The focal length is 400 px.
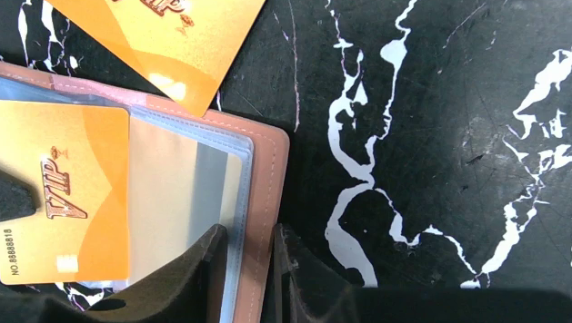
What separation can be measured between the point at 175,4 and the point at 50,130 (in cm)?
6.8

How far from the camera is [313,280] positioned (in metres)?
0.09

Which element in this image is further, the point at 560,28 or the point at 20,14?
the point at 20,14

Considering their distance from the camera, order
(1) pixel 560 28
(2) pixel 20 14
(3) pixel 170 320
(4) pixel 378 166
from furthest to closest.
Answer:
(2) pixel 20 14, (4) pixel 378 166, (1) pixel 560 28, (3) pixel 170 320

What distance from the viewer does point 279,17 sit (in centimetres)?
12.4

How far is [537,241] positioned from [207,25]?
0.12 metres

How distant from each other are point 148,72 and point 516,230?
133 mm

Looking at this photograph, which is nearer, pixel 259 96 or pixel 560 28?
pixel 560 28

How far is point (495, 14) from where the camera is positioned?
10.6 centimetres

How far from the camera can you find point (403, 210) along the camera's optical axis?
13.2cm

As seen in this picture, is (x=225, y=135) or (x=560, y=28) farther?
(x=225, y=135)

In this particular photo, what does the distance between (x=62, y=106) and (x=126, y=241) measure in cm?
6.4

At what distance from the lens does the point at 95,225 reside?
0.543ft

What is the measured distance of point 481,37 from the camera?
0.356ft

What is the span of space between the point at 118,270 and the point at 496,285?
0.15 metres

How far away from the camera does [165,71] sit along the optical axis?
0.460 feet

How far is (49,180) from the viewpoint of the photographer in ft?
0.50

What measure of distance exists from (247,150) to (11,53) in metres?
0.12

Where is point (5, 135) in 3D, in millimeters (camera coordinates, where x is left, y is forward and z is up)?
(104, 141, 10)

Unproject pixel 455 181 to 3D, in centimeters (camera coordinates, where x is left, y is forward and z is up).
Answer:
(-5.2, 12.4, -0.7)

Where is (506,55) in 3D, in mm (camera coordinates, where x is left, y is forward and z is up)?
(-58, 108, 28)

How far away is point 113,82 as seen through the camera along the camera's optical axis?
0.15m

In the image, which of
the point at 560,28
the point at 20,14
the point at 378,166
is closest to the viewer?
the point at 560,28
